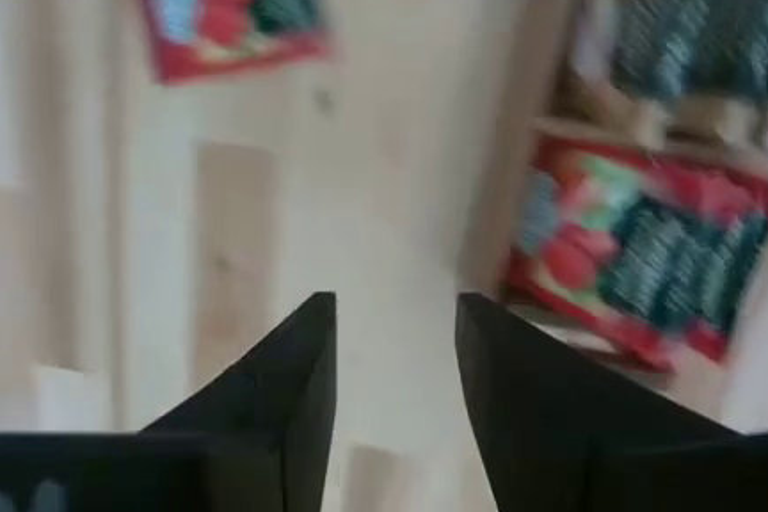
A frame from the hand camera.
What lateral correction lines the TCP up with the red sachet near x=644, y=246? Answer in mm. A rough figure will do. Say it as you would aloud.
Right by eighty-nine millimetres
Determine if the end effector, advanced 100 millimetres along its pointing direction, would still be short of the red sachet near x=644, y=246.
No
